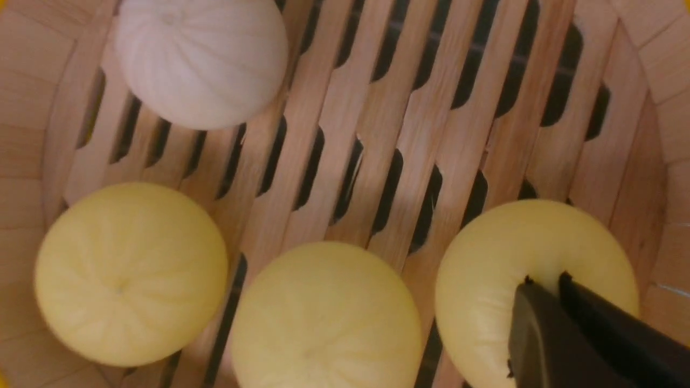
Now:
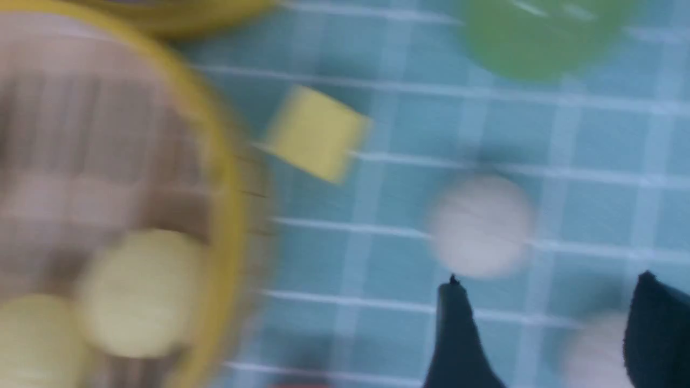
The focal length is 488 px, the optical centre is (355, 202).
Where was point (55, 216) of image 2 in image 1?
[381, 134]
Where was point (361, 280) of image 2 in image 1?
out of view
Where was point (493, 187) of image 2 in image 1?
out of view
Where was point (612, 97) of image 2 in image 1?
out of view
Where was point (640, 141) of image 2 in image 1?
out of view
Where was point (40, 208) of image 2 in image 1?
[362, 118]
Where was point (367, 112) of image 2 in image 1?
out of view
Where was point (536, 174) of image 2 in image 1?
out of view
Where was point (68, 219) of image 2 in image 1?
[400, 142]
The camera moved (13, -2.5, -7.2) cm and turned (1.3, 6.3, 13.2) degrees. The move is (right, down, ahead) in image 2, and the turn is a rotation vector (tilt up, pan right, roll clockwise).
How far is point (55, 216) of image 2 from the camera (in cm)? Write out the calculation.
In image 1: (381, 134)
Lens distortion: small
Without the rotation = (381, 134) rotated by (-1.3, -6.3, -13.2) degrees = (313, 147)
Disparity in x = 313 − 55 = 258 px
Pixels from centre = 313 − 355 = -42 px
Depth = (focal length × move right − pixels from centre × move ahead) / disparity = (488 × 13 − (-42) × (-7.2)) / 258 = (6344 − 302.4) / 258 = 6041.6 / 258 = 23.4 cm
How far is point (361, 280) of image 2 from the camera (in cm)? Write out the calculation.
In image 1: out of view, so can't triangulate
Depth ≈ 25.8 cm
